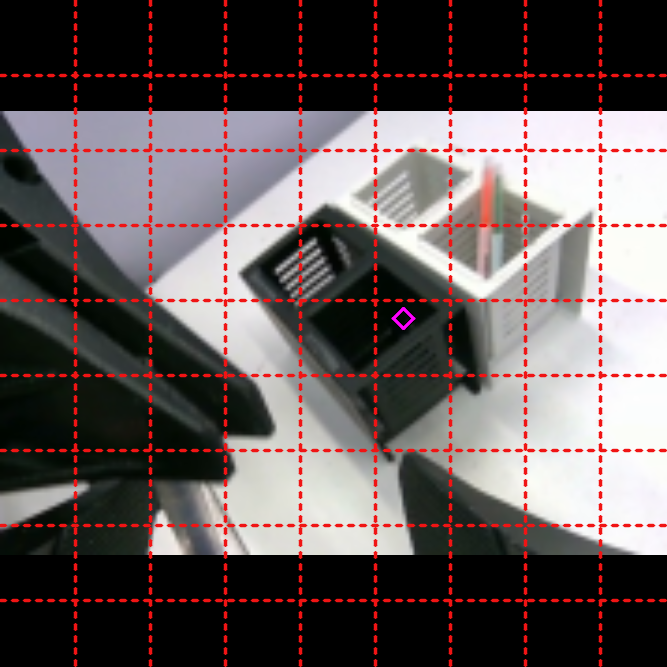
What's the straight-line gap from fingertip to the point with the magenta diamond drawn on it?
Approx. 340 millimetres
